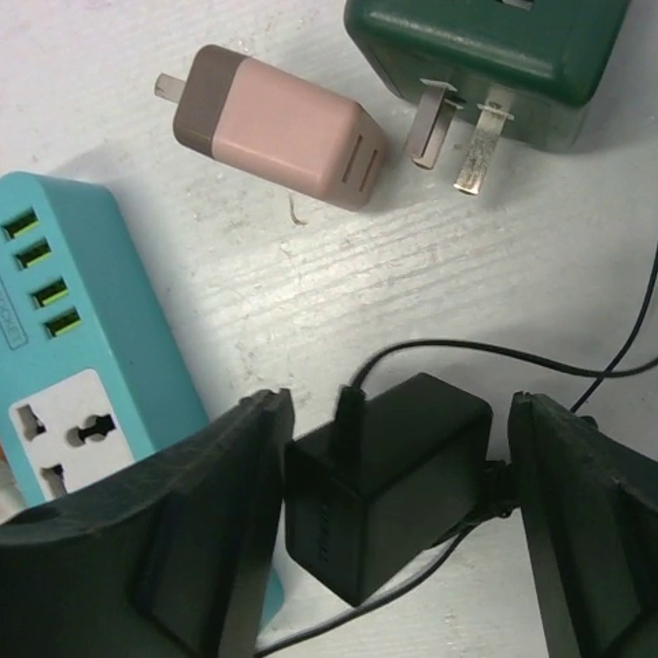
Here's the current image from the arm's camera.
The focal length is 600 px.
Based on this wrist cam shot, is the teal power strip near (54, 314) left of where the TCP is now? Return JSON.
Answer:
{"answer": true}
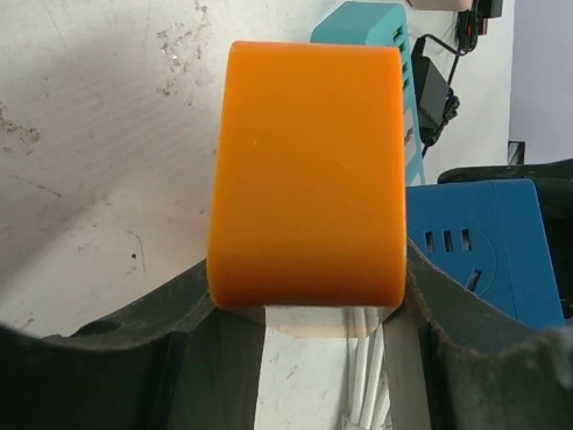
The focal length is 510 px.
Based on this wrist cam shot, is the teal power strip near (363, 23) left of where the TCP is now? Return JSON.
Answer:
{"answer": false}
